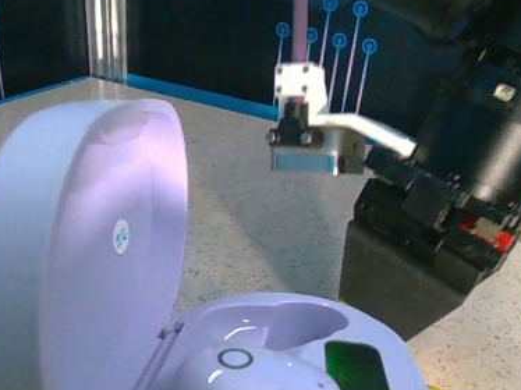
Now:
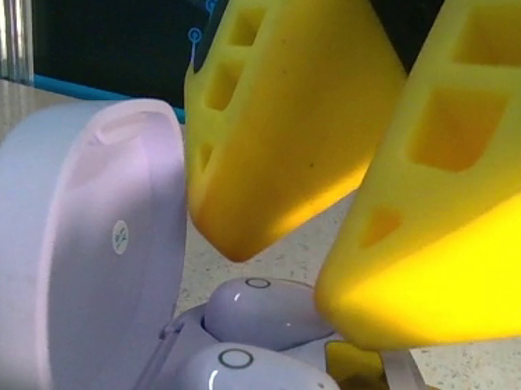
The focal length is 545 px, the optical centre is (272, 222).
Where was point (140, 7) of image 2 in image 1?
[228, 3]
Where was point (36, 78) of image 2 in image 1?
[130, 77]
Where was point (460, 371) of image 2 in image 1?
out of view
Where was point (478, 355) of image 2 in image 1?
out of view
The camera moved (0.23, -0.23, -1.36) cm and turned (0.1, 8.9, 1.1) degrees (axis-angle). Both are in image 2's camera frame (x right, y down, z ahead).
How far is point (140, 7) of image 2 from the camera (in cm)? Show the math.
In image 1: (228, 3)
Lens distortion: small
Corrected for the turn = (228, 3) rotated by (-0.1, -8.9, -1.1) degrees = (137, 0)
Parallax in y = 0 - 7 = -7 px, too small to triangulate
Depth ≈ 67.4 cm
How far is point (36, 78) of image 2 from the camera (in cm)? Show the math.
In image 1: (130, 77)
Lens distortion: small
Corrected for the turn = (130, 77) rotated by (-0.1, -8.9, -1.1) degrees = (32, 74)
Parallax in x = 32 - 36 = -4 px, too small to triangulate
Depth ≈ 74.9 cm
